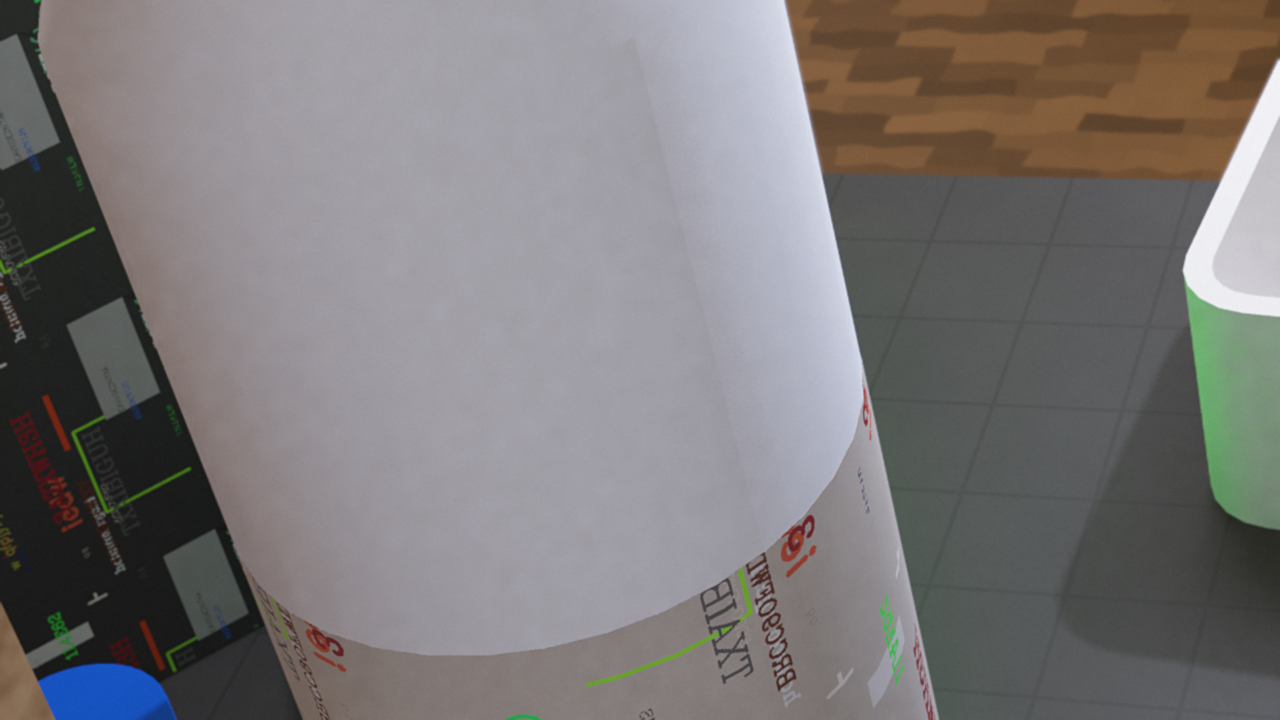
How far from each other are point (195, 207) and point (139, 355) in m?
0.246

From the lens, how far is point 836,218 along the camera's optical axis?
697 mm

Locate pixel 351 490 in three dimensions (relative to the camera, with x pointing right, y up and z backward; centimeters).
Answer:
(-3.4, -1.6, -36.2)

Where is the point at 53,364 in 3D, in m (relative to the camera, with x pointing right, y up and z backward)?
(-0.111, -0.001, -0.573)

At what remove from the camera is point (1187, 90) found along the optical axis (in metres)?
1.887

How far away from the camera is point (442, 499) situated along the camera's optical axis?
35.9 centimetres

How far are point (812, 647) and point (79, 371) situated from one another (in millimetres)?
227

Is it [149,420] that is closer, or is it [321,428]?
[321,428]

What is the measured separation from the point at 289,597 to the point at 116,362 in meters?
0.203

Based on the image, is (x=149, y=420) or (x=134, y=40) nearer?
(x=134, y=40)

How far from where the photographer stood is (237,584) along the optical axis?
2.032ft

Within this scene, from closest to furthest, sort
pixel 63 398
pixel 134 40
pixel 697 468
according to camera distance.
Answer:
1. pixel 134 40
2. pixel 697 468
3. pixel 63 398

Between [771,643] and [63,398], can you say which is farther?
[63,398]

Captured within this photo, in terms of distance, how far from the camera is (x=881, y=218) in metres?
0.693

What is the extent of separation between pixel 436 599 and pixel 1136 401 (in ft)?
0.937

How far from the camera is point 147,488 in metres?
0.597

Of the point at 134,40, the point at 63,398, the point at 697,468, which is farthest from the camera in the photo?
the point at 63,398

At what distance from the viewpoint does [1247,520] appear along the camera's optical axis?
0.589 meters

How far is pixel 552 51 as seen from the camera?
328 millimetres

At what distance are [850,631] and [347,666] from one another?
6.6 centimetres

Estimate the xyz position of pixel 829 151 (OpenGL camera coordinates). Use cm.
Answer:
(12.0, 13.2, -191.8)

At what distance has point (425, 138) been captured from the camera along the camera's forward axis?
328 mm

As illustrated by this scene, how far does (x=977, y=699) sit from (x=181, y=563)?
163 mm
